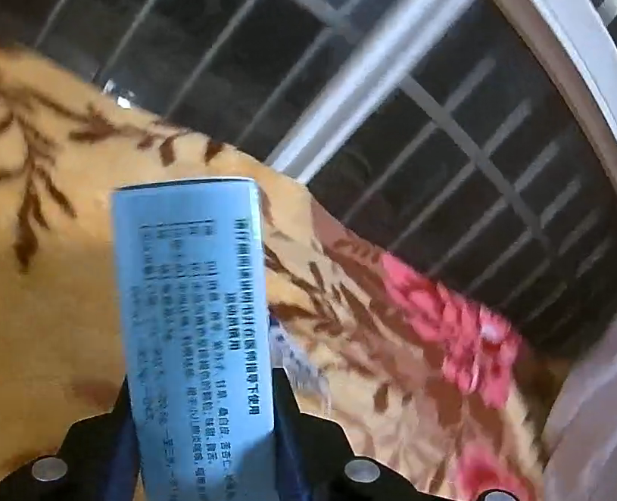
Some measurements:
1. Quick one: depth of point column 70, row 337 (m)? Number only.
0.215
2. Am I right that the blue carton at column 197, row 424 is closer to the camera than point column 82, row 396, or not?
yes
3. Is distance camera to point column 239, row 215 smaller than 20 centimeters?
yes
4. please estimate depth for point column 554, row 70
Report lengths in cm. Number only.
53.5
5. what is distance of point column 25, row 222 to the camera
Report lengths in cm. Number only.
24.2
